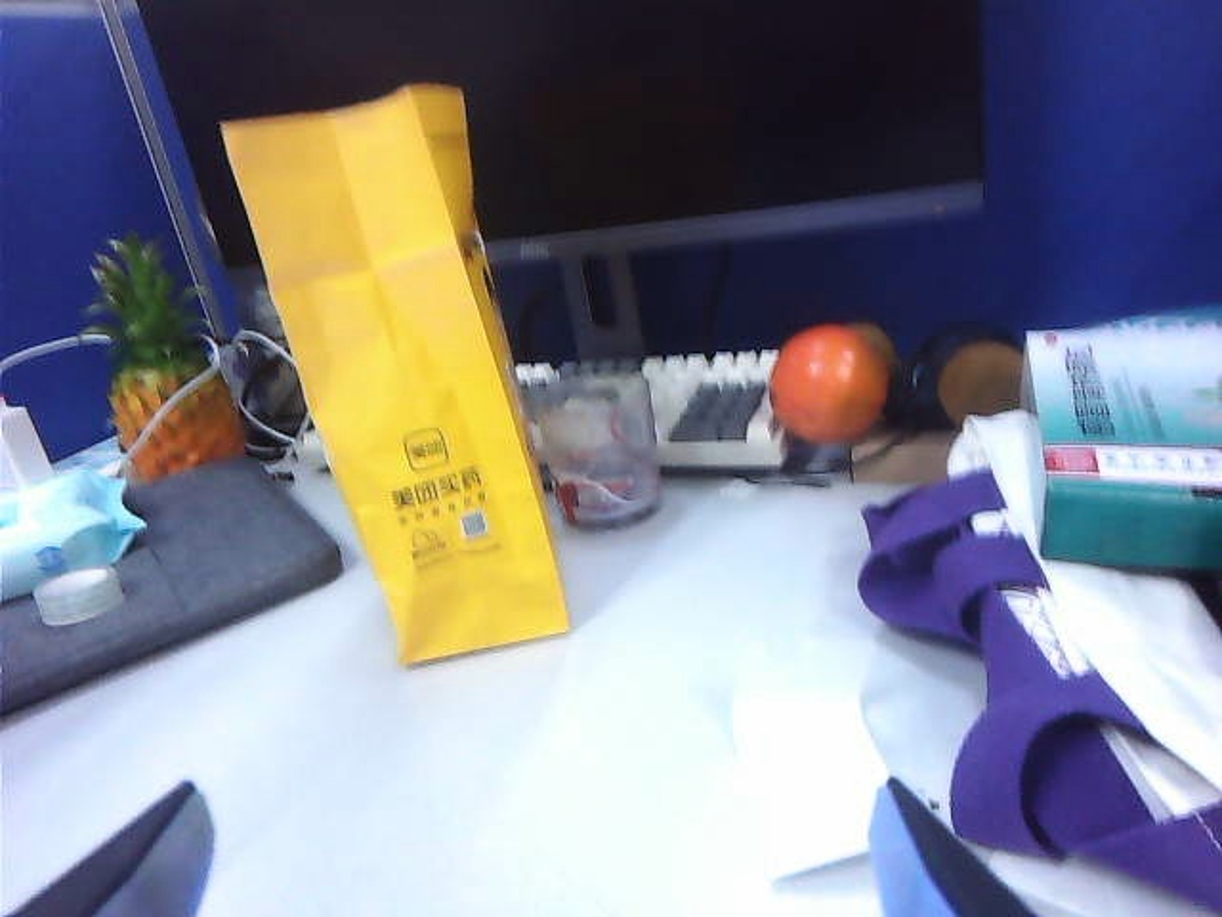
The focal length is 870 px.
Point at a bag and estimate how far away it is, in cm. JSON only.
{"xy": [358, 199], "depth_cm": 38.9}
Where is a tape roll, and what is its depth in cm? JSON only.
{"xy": [73, 597], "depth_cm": 54.4}
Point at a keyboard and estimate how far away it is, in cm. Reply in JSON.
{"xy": [715, 421], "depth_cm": 63.1}
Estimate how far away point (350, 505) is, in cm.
43.6
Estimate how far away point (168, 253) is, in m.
0.993
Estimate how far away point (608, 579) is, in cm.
52.9
